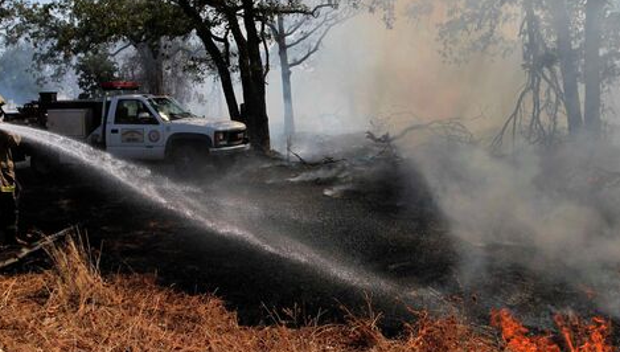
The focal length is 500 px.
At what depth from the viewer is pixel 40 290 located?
4.71 metres

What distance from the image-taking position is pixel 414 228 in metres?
7.36

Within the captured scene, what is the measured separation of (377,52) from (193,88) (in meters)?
16.4

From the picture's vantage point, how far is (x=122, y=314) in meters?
4.24

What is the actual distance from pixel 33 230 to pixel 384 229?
483 centimetres

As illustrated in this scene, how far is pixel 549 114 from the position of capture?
13.5 meters

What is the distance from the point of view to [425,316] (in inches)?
167

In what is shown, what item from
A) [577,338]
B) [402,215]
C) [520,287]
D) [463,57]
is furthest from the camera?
[463,57]

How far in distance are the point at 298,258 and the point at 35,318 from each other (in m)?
2.90

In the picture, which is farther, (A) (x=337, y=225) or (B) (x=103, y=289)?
(A) (x=337, y=225)

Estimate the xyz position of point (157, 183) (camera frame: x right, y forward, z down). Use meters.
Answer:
(-3.04, 10.02, 0.15)

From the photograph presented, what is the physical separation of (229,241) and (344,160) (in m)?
6.42

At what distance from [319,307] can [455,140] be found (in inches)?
378

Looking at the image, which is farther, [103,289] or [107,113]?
[107,113]

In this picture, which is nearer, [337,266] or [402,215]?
[337,266]

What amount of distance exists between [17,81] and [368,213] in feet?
256

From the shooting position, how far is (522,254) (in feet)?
20.2

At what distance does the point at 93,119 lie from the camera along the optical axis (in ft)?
36.9

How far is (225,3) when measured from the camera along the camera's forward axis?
13.9m

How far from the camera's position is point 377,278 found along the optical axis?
5502 millimetres

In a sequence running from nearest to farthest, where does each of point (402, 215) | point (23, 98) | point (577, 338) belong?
point (577, 338) → point (402, 215) → point (23, 98)

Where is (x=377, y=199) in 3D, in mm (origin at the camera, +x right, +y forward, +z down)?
(1202, 9074, 413)

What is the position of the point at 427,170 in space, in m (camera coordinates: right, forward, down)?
(2.50, 10.83, -0.13)
